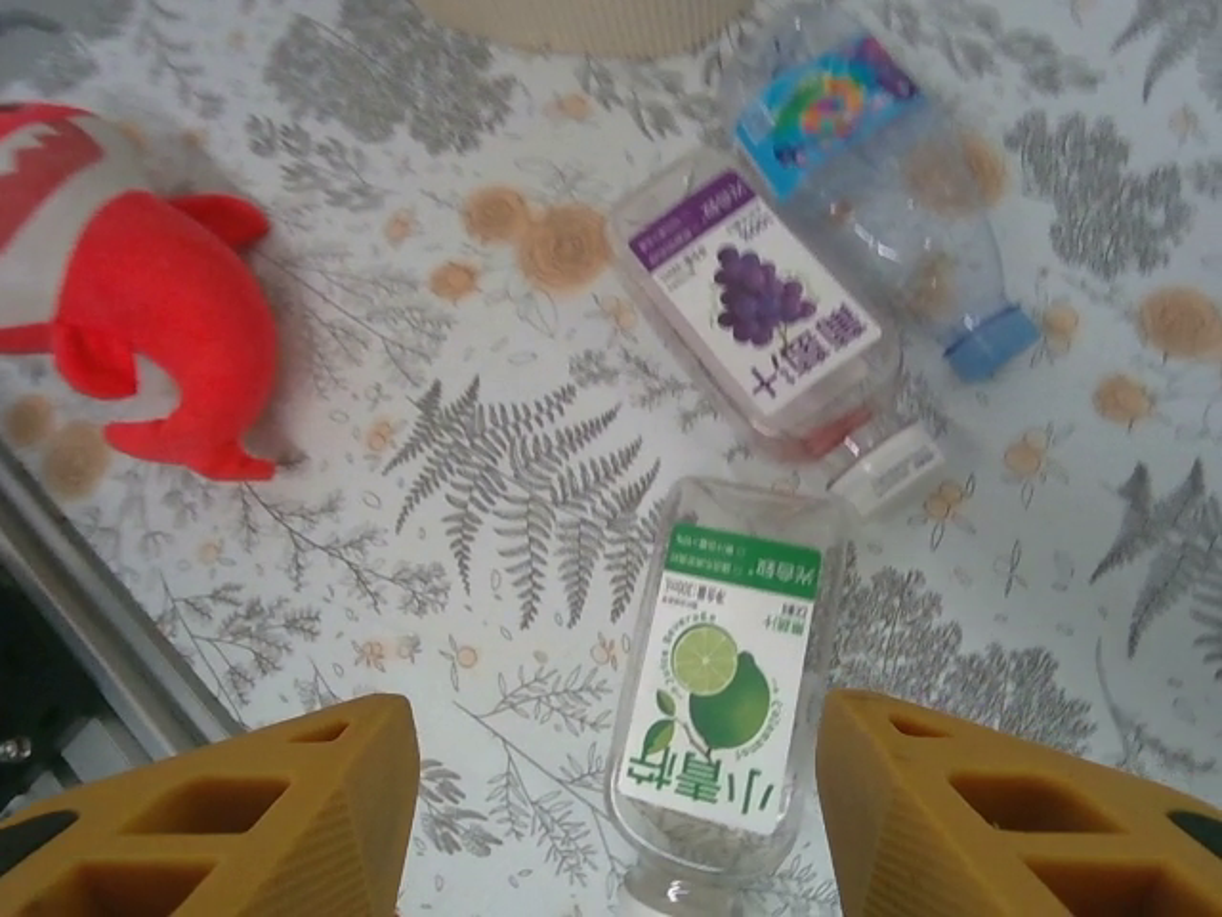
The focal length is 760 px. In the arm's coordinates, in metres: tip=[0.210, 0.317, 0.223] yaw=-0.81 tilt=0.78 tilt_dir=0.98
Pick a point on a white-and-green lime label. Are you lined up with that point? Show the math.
White-and-green lime label: pixel (715, 705)
Going straight down, the gripper lands at: (720, 702)
Error right in the picture ≈ -0.001 m
Error up in the picture ≈ -0.001 m
Picture right, in the arm's axes = (cos(yaw), sin(yaw)) = (cos(-0.81), sin(-0.81)) = (0.689, -0.724)
Picture up, in the arm's axes = (-sin(yaw), cos(yaw)) = (0.724, 0.689)
Move = error right * picture right + error up * picture up = -0.001 * (0.689, -0.724) + (-0.001) * (0.724, 0.689) = (-0.001, 0.000) m
New position = tip + move = (0.210, 0.317) + (-0.001, 0.000) = (0.209, 0.317) m
Length of the move = sqrt((-0.001)^2 + 0.000^2) = 0.001 m
Lined up (within 0.02 m)? 0.001 < 0.02, so yes
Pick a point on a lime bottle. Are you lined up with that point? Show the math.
Lime bottle: pixel (711, 768)
Going straight down, the gripper lands at: (720, 702)
Error right in the picture ≈ -0.004 m
Error up in the picture ≈ -0.021 m
Picture right, in the arm's axes = (cos(yaw), sin(yaw)) = (cos(-0.81), sin(-0.81)) = (0.689, -0.724)
Picture up, in the arm's axes = (-sin(yaw), cos(yaw)) = (0.724, 0.689)
Move = error right * picture right + error up * picture up = -0.004 * (0.689, -0.724) + (-0.021) * (0.724, 0.689) = (-0.018, -0.012) m
New position = tip + move = (0.210, 0.317) + (-0.018, -0.012) = (0.192, 0.305) m
Length of the move = sqrt((-0.018)^2 + (-0.012)^2) = 0.022 m
Lined up (within 0.02 m)? 0.022 >= 0.02, so no
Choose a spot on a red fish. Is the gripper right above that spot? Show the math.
Red fish: pixel (117, 272)
Going straight down, the gripper lands at: (720, 702)
Error right in the picture ≈ -0.242 m
Error up in the picture ≈ 0.171 m
Picture right, in the arm's axes = (cos(yaw), sin(yaw)) = (cos(-0.81), sin(-0.81)) = (0.689, -0.724)
Picture up, in the arm's axes = (-sin(yaw), cos(yaw)) = (0.724, 0.689)
Move = error right * picture right + error up * picture up = -0.242 * (0.689, -0.724) + 0.171 * (0.724, 0.689) = (-0.043, 0.293) m
New position = tip + move = (0.210, 0.317) + (-0.043, 0.293) = (0.167, 0.610) m
Length of the move = sqrt((-0.043)^2 + 0.293^2) = 0.296 m
Lined up (within 0.02 m)? 0.296 >= 0.02, so no
